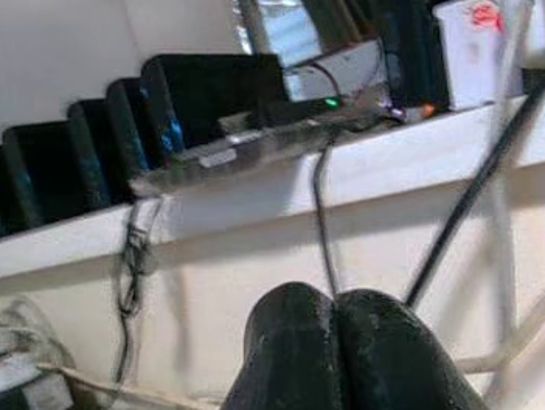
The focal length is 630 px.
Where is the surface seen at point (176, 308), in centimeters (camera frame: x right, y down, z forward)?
(-8.6, 9.3, 55.0)

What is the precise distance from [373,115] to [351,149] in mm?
56

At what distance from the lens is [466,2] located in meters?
0.40

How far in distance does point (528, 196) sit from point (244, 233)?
218 mm

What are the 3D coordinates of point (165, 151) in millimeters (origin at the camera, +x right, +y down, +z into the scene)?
(-93, -46, 549)

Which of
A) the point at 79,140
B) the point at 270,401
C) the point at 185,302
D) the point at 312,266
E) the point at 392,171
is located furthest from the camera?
the point at 79,140

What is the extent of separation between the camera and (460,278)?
1.258ft

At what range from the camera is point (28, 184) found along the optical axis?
2.218ft

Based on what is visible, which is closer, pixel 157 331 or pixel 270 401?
pixel 270 401

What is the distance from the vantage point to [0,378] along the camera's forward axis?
0.57m

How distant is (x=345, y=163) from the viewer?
0.39 metres

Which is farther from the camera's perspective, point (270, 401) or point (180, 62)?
point (180, 62)

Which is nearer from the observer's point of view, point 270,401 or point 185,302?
point 270,401

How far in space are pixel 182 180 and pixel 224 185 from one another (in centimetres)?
4.5

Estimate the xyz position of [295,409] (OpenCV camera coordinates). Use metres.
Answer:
(0.002, 0.021, 0.062)

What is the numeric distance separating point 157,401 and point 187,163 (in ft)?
0.90

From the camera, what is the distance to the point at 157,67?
21.38 inches

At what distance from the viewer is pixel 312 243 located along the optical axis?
449 millimetres

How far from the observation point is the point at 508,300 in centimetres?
34.9

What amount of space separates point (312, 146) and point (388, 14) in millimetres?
115

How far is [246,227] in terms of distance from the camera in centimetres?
48.5

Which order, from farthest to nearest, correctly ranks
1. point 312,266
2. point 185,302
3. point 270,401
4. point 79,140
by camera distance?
point 79,140
point 185,302
point 312,266
point 270,401

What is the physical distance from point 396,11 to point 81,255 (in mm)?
345
